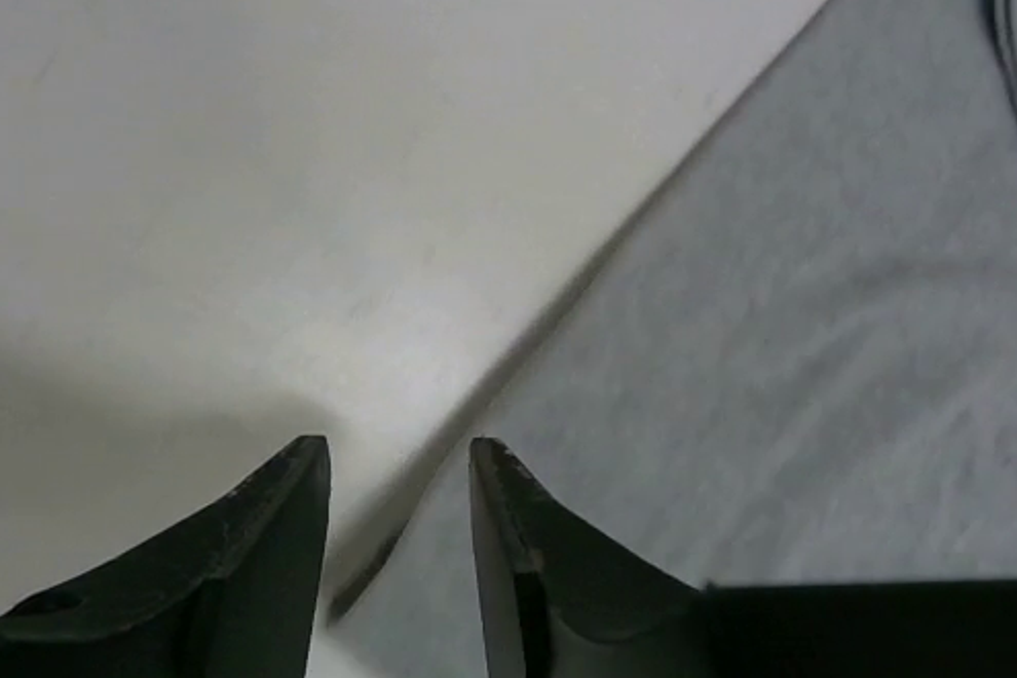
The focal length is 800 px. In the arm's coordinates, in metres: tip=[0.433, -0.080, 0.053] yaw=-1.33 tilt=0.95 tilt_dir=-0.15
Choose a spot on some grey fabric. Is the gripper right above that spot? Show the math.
Grey fabric: pixel (820, 377)
Going straight down, the gripper lands at: (319, 435)
Error right in the picture ≈ 0.165 m
Error up in the picture ≈ 0.010 m
Picture right, in the arm's axes = (cos(yaw), sin(yaw)) = (cos(-1.33), sin(-1.33)) = (0.238, -0.971)
Picture up, in the arm's axes = (-sin(yaw), cos(yaw)) = (0.971, 0.238)
Move = error right × picture right + error up × picture up = 0.165 × (0.238, -0.971) + 0.010 × (0.971, 0.238) = (0.049, -0.158) m
Goal = tip + move = (0.433, -0.080) + (0.049, -0.158) = (0.482, -0.238) m
Length of the move = √(0.049² + (-0.158)²) = 0.165 m
Lined up (within 0.02 m)? 0.165 ≥ 0.02, so no
